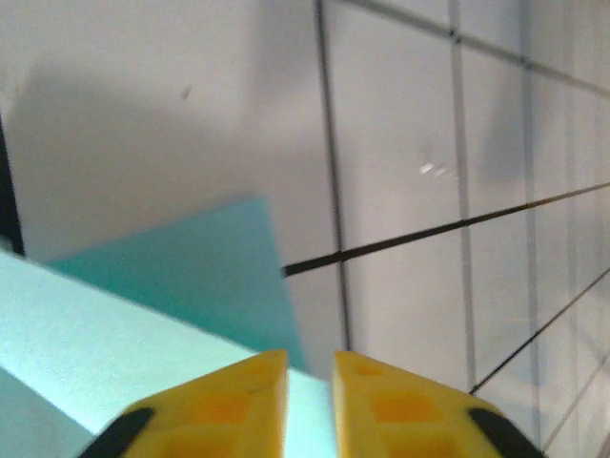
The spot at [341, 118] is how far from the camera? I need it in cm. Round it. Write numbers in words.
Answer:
fourteen centimetres
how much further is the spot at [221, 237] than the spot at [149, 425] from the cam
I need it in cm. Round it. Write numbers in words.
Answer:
five centimetres
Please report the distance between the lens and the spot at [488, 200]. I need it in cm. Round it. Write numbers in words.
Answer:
twenty-three centimetres
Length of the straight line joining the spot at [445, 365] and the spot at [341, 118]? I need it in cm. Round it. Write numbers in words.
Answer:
fourteen centimetres
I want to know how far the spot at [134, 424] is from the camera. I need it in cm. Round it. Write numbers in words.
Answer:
six centimetres
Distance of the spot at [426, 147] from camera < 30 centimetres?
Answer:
yes
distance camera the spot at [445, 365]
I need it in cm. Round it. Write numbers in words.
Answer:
twenty centimetres
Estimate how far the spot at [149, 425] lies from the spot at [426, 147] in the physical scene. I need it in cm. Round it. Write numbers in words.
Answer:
seventeen centimetres
